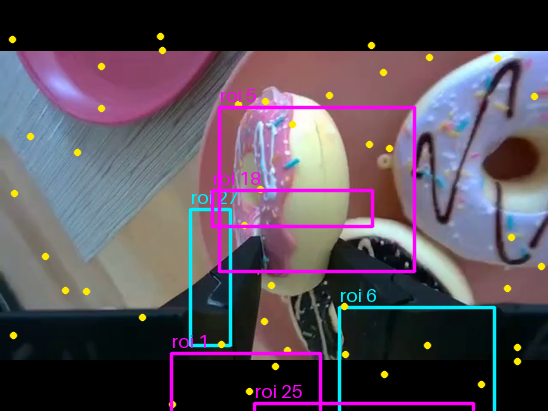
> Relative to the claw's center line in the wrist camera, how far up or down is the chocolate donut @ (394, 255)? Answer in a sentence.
For the arm to point straight at the chocolate donut @ (394, 255), its up/down shift in the gripper's own frame is 5 mm down.
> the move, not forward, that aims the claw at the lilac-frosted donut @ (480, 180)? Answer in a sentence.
Lining the jaws up with the lilac-frosted donut @ (480, 180) requires a translation of 70 mm right and 27 mm up.
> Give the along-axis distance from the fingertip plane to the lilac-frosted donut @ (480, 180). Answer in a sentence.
The along-axis distance from the fingertips to the lilac-frosted donut @ (480, 180) works out to 9 mm.
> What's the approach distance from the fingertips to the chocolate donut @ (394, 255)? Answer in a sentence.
Looking down the gripper's axis, the fingertips are behind the chocolate donut @ (394, 255) by 6 mm.
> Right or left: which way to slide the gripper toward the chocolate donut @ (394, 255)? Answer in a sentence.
The side of the gripper that the chocolate donut @ (394, 255) is on is the right.
